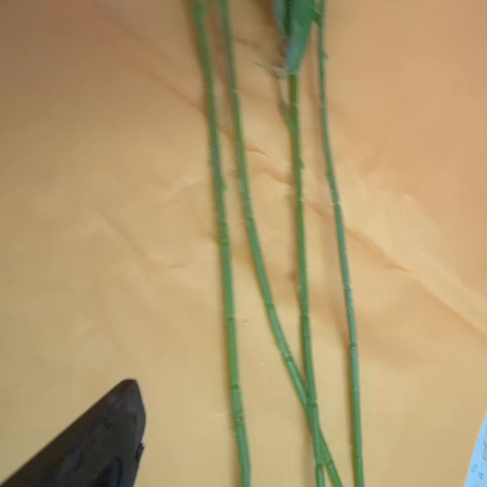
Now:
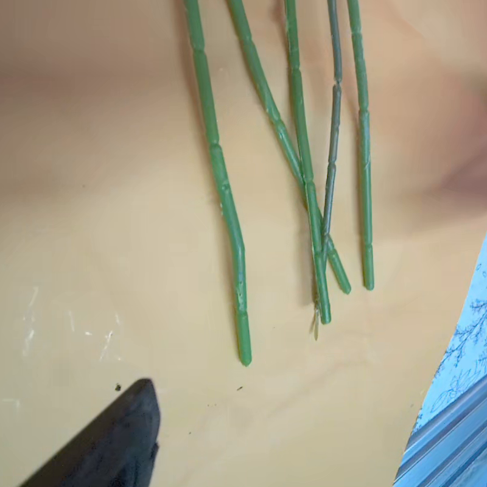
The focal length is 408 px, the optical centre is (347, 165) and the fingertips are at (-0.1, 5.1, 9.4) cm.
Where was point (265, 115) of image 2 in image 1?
[279, 356]
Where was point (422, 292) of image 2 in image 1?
out of view
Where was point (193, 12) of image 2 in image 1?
[228, 291]
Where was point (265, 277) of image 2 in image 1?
out of view
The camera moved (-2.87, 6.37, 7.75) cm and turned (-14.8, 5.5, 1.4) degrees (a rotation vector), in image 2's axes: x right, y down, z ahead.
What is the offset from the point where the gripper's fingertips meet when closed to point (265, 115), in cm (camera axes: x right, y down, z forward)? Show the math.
Match in image 1: (279, 356)
Lens distortion: small, but non-square pixels can throw off triangulation
Depth by eye ≈ 18.6 cm
Right of the camera ≈ -3.8 cm
Down from the camera ≈ -2.1 cm
From the fingertips = (right, down, depth) - fingertips = (-3.8, -2.1, 18.6) - (-0.1, 5.1, 9.4) = (-3.7, -7.2, 9.2) cm
If I closed now, would that point be between the fingertips? no
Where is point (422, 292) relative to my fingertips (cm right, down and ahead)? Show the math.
Match in image 1: out of view, so can't triangulate
Depth by eye ≈ 27.8 cm
Right of the camera ≈ 5.1 cm
Down from the camera ≈ 8.1 cm
From the fingertips = (right, down, depth) - fingertips = (5.1, 8.1, 27.8) - (-0.1, 5.1, 9.4) = (5.2, 3.0, 18.4) cm
If I closed now, would that point be between the fingertips? no
